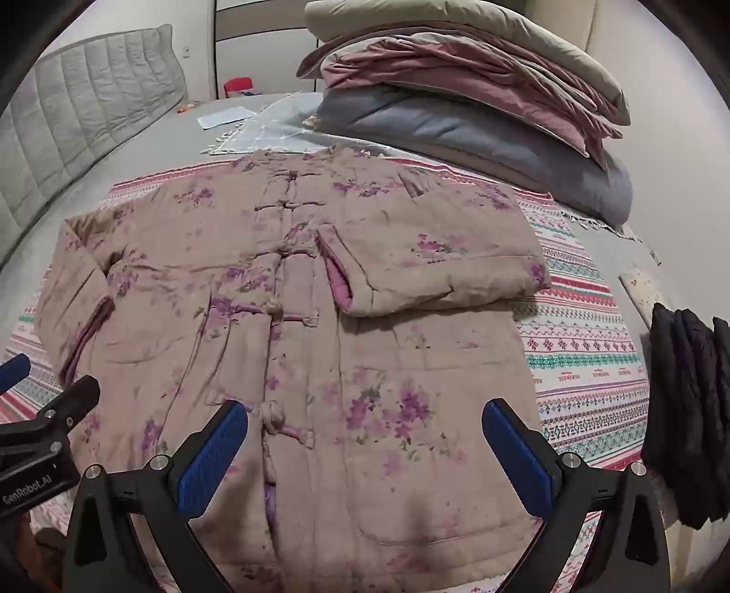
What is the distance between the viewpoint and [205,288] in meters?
0.262

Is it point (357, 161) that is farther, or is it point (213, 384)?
point (357, 161)

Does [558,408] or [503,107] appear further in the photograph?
[503,107]

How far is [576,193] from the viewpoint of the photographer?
52.4 cm

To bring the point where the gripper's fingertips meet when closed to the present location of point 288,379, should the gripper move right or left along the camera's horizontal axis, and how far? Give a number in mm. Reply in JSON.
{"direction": "left", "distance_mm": 68}

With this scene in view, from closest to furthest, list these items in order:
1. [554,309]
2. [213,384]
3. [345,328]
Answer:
[213,384], [345,328], [554,309]

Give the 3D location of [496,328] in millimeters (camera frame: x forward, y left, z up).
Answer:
(286, -140, -16)

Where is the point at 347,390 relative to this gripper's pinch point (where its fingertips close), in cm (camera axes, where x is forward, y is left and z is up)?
(10.3, 1.9, -2.8)

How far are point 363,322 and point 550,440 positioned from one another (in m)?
0.242

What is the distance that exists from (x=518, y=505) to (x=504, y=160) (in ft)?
2.135

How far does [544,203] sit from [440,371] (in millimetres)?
554

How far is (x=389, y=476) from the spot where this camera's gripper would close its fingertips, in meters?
0.111

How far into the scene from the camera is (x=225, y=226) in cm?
32.7

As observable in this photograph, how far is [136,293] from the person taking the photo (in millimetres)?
238

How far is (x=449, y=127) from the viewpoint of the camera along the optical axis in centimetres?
51.3

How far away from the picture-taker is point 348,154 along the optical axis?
46.1 centimetres

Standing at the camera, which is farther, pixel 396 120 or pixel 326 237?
pixel 396 120

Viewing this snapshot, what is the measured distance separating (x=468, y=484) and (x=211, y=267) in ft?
1.105

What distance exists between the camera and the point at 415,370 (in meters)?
0.249

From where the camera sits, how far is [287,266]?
0.292m

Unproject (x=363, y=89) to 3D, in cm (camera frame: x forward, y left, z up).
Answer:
(48.3, 1.2, 50.5)

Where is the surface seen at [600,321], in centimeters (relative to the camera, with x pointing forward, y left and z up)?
(33.7, -37.2, -1.2)

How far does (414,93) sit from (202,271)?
59.7cm

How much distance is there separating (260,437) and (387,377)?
0.119 metres

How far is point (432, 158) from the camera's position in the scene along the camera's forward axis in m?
0.568

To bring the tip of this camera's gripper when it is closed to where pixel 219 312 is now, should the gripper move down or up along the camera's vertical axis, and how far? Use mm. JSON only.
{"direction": "up", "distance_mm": 38}

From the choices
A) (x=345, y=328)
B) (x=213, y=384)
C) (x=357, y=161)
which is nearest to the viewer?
(x=213, y=384)
